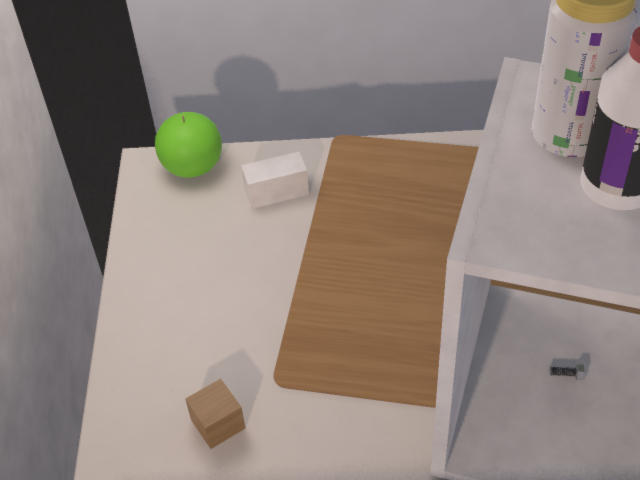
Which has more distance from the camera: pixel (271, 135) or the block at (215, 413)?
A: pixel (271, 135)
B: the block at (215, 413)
A: pixel (271, 135)
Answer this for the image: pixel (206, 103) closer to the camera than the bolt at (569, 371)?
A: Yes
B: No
B: No
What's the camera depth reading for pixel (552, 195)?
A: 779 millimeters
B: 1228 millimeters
A: 779 millimeters
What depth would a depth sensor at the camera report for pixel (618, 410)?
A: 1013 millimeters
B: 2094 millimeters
A: 1013 millimeters
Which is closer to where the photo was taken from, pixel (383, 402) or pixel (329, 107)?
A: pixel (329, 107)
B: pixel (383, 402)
B: pixel (383, 402)
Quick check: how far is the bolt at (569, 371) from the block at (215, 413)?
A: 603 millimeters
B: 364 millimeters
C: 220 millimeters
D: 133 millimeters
B: 364 millimeters
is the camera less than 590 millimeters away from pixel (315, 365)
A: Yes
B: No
B: No
